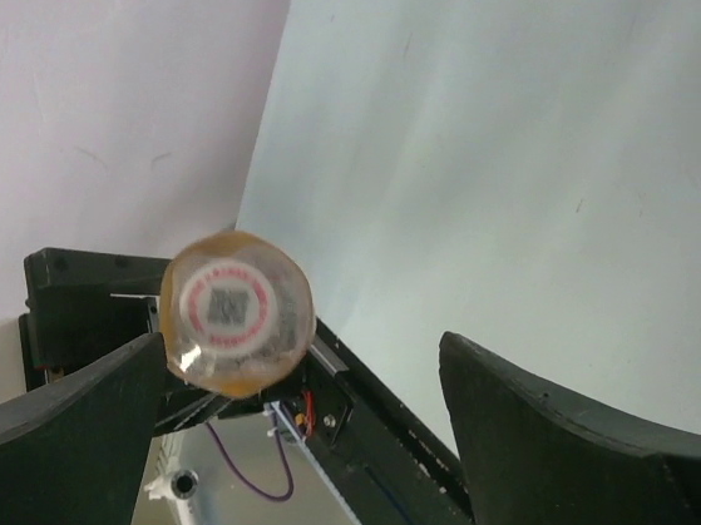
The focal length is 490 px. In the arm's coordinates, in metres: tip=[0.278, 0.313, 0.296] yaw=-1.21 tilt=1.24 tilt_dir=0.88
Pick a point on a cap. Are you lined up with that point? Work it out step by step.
Cap: at (235, 311)
Spot straight below the gripper: (663, 330)
Offset right in the picture ≈ -0.044 m
Offset up in the picture ≈ 0.010 m
Picture right, in the arm's axes = (cos(yaw), sin(yaw)) = (cos(-1.21), sin(-1.21)) = (0.353, -0.936)
Picture up, in the arm's axes = (-sin(yaw), cos(yaw)) = (0.936, 0.353)
Move = offset right × picture right + offset up × picture up = -0.044 × (0.353, -0.936) + 0.010 × (0.936, 0.353) = (-0.006, 0.045) m
Goal = tip + move = (0.278, 0.313) + (-0.006, 0.045) = (0.272, 0.358) m
Distance to move = √((-0.006)² + 0.045²) = 0.045 m
Lined up (within 0.02 m)? 0.045 ≥ 0.02, so no
